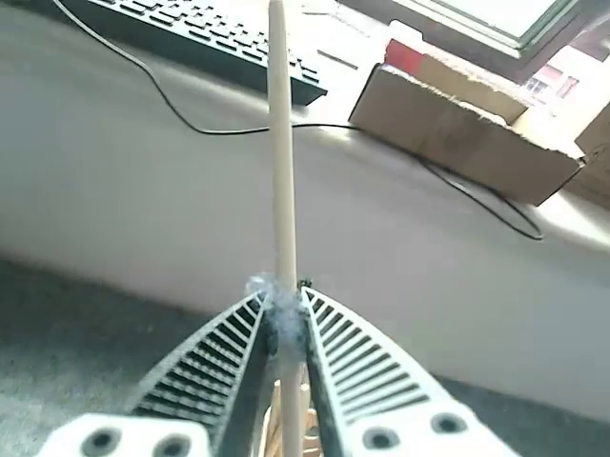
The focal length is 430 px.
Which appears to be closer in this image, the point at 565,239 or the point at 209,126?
the point at 209,126

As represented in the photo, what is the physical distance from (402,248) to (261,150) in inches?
6.81

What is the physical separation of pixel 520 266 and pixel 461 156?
0.526 feet

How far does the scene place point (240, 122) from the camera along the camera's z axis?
1.105ft

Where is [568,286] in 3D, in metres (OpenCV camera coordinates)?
(0.276, 0.061, 0.451)

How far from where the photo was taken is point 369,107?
0.33m

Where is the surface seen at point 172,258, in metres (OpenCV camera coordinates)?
(-0.142, 0.033, 0.462)

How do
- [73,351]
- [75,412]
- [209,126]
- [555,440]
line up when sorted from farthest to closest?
[555,440]
[73,351]
[75,412]
[209,126]

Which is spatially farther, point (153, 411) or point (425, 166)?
point (425, 166)

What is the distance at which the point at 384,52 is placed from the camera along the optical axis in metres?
0.34

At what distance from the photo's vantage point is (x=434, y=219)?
41.1cm

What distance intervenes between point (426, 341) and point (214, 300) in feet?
0.84

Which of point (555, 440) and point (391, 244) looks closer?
point (391, 244)

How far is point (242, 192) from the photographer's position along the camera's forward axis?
16.10 inches

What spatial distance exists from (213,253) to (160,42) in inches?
8.48

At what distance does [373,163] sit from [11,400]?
37.0 centimetres

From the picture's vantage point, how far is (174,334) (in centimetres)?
47.5

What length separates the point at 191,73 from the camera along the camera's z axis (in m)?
0.33

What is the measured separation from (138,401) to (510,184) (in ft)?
1.14

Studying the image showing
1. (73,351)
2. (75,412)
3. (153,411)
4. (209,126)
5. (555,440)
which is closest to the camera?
(153,411)

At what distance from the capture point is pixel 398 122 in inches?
13.37

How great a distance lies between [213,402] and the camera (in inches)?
3.45

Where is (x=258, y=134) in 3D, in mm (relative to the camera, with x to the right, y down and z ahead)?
(-39, -80, 370)
